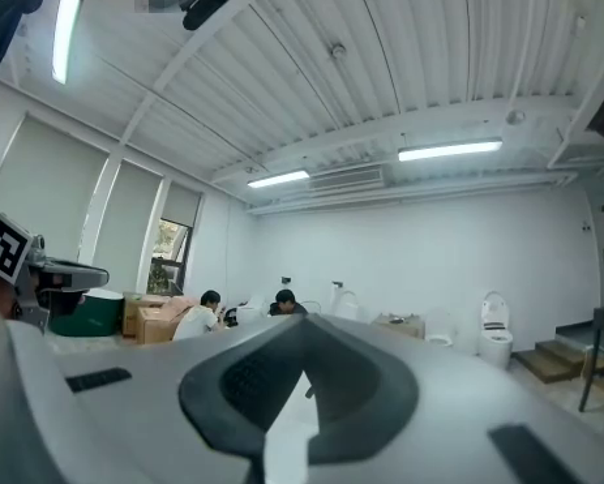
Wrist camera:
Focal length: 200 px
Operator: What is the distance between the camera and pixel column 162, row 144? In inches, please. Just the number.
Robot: 97.8
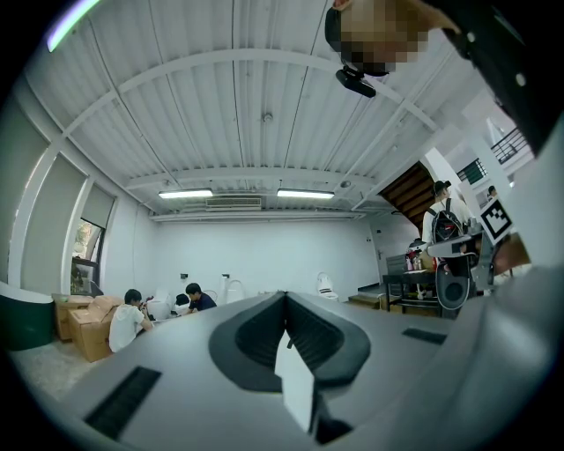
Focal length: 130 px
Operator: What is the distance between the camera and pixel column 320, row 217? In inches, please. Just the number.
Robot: 137.7
